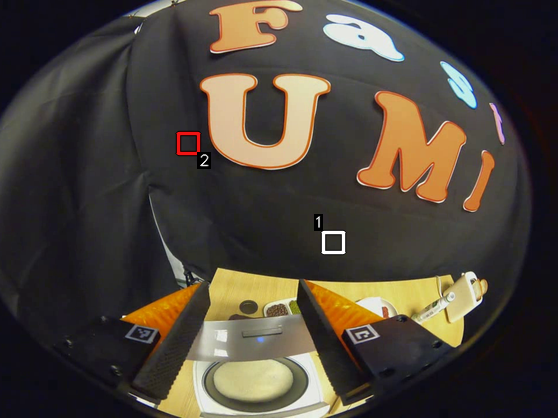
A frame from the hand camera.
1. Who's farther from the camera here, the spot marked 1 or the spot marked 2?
The spot marked 1.
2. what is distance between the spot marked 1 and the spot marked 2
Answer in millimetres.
Approx. 623 millimeters.
